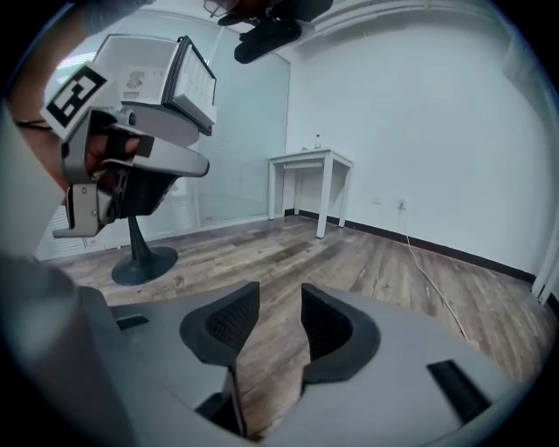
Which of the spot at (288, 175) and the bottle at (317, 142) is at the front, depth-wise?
the bottle at (317, 142)
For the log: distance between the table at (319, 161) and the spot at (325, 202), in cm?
about 36.1 centimetres
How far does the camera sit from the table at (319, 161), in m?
about 1.071 metres
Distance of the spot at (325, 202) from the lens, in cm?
about 104.0 centimetres
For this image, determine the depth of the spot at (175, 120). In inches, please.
about 13.8 inches
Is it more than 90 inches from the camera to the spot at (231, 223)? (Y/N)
N
